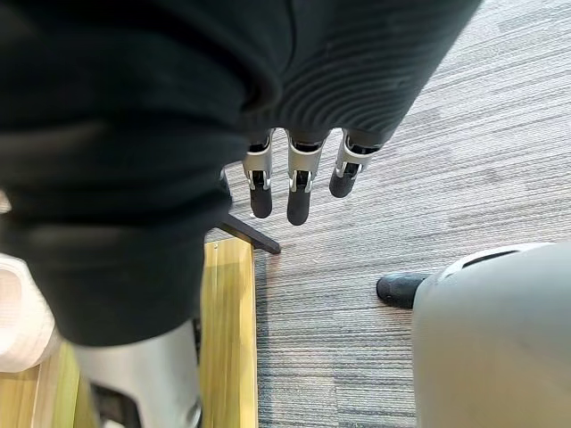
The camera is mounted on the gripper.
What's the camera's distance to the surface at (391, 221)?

55.5 cm

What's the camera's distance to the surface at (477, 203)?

50.2 cm

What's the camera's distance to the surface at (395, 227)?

54.9 cm

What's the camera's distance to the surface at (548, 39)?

52.1 cm

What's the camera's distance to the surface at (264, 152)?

11.4 cm

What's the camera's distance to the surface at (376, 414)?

47.9 cm

